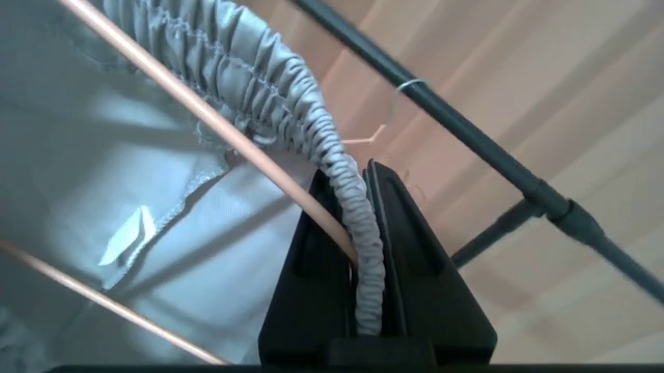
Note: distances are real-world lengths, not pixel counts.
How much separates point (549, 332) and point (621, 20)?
0.688 metres

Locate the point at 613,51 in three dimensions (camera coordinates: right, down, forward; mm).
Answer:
(422, -207, 494)

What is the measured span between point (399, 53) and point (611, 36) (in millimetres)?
309

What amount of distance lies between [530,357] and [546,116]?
65.4cm

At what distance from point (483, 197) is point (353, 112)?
31.6cm

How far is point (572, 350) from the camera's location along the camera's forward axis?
808mm

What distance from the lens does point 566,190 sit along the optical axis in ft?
2.050

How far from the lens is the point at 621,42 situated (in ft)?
1.596

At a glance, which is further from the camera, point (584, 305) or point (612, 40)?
point (584, 305)

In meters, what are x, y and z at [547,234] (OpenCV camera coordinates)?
(0.449, 0.095, 0.692)

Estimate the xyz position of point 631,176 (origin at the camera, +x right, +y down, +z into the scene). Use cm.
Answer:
(52.1, -2.2, 57.4)

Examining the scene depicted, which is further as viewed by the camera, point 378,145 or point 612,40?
point 378,145

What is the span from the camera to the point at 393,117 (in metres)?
0.654

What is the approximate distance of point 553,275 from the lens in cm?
73.2

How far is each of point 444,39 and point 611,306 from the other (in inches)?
27.15

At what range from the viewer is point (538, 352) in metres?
0.848

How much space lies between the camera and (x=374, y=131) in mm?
678

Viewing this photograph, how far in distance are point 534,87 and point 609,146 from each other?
163 mm

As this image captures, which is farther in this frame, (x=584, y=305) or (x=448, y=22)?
(x=584, y=305)

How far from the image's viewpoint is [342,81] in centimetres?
64.2

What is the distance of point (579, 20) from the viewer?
48.7 cm
